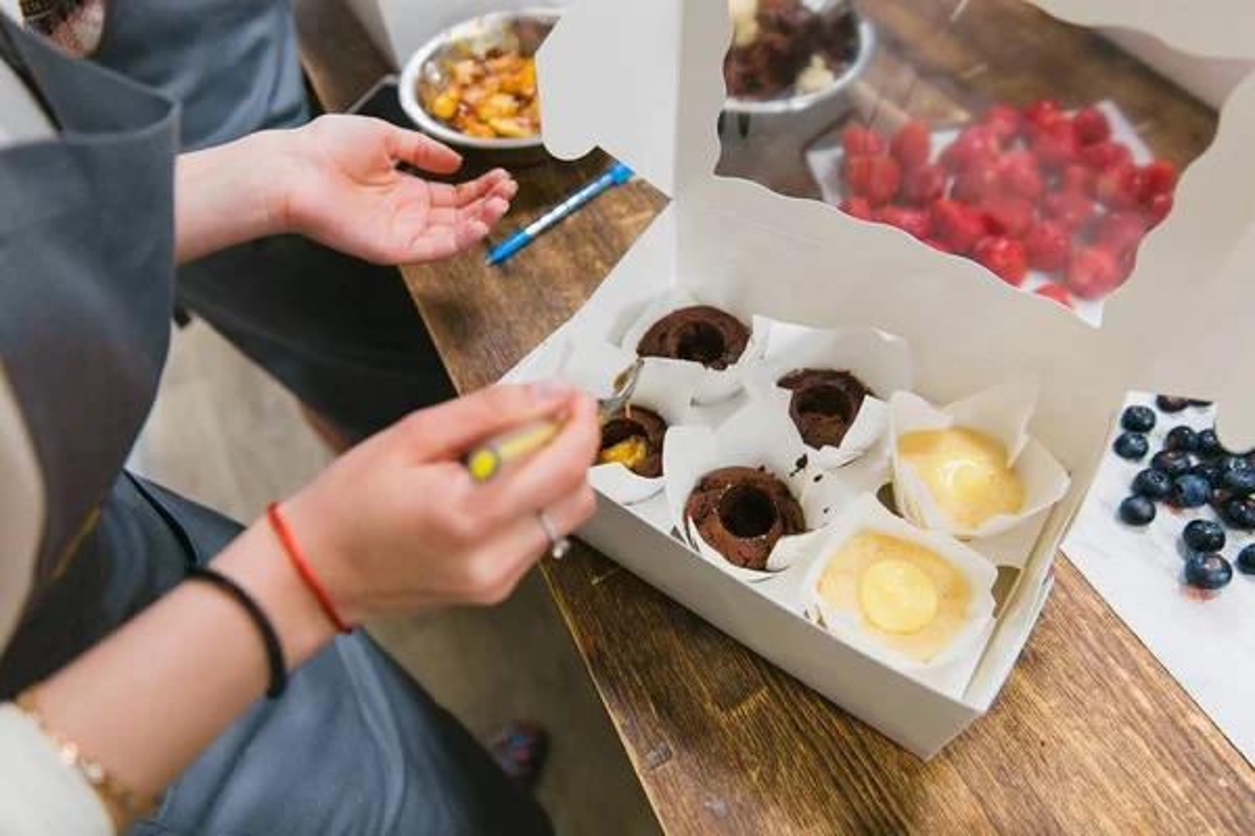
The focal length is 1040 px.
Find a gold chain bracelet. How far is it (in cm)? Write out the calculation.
Pixel: (86, 763)
Edge pixels: (17, 699), (147, 814)
Size in the image = √((147 - 17)² + (814 - 699)²) = 174 px
Real size ≈ 6.4 cm
Depth = focal length × real size / size in the image = 1040 × 6.4 / 174 = 38.3 cm
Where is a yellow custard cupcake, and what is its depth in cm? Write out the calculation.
Pixel: (898, 592)
Edge pixels: (831, 559), (963, 625)
Size in the image = √((963 - 831)² + (625 - 559)²) = 148 px
Real size ≈ 7.5 cm
Depth = focal length × real size / size in the image = 1040 × 7.5 / 148 = 52.7 cm
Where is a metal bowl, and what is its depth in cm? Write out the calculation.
Pixel: (461, 47)
Edge pixels: (438, 138), (517, 11)
Size in the image = √((517 - 438)² + (138 - 11)²) = 150 px
Real size ≈ 11.8 cm
Depth = focal length × real size / size in the image = 1040 × 11.8 / 150 = 81.8 cm
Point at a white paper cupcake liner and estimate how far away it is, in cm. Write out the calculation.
Pixel: (929, 540)
Edge pixels: (818, 552), (990, 621)
Size in the image = √((990 - 818)² + (621 - 552)²) = 185 px
Real size ≈ 9.2 cm
Depth = focal length × real size / size in the image = 1040 × 9.2 / 185 = 51.7 cm
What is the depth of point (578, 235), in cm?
71.1
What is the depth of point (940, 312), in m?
0.570
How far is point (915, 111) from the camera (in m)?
0.809
